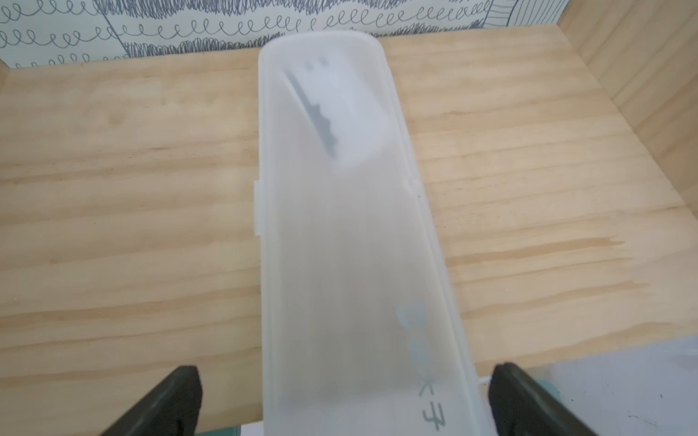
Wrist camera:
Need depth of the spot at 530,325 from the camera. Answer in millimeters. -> approx. 135 millimeters
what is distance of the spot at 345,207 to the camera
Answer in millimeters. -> approx. 133 millimeters
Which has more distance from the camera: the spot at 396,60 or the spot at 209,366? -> the spot at 396,60
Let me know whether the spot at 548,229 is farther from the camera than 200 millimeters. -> no
